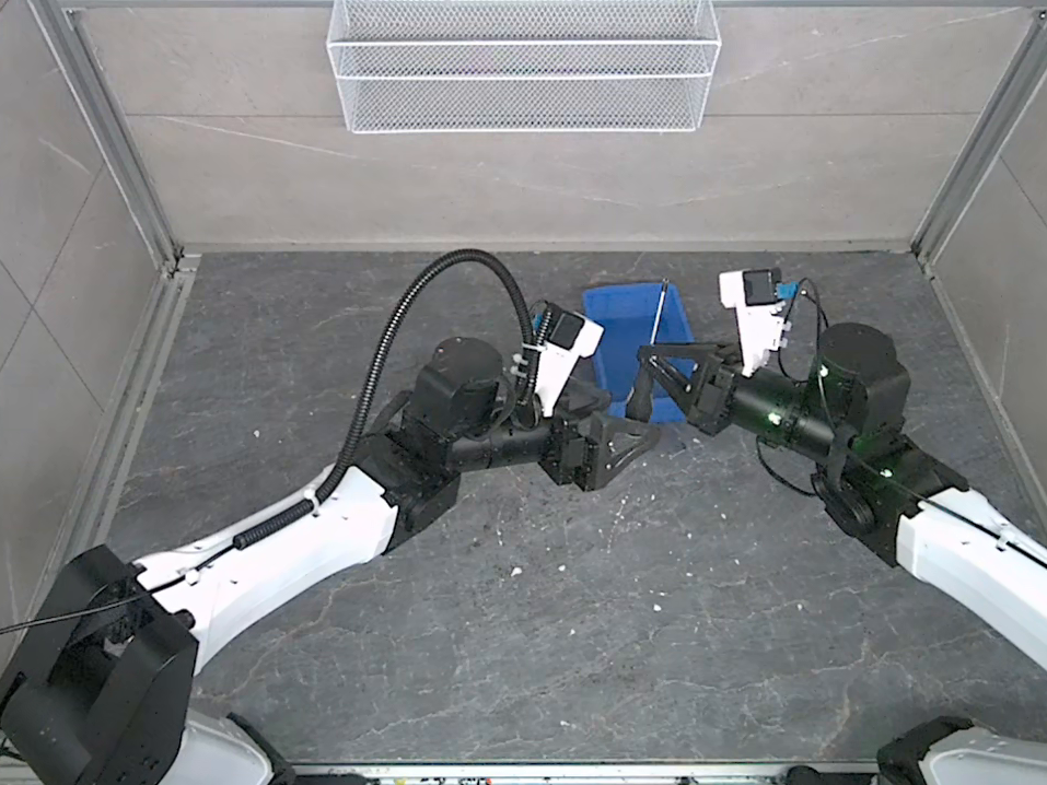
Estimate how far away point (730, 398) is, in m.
0.690
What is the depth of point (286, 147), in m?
1.127
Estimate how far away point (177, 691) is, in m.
0.439
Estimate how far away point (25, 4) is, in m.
0.920
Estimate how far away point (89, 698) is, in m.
0.448
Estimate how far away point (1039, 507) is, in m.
1.018
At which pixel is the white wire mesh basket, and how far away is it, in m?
(640, 65), 0.905 m
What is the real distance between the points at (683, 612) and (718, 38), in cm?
63.1
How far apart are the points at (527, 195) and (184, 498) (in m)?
0.624
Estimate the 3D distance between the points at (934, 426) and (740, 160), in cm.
44.6
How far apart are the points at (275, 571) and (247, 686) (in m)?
0.416
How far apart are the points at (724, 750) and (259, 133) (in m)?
0.945
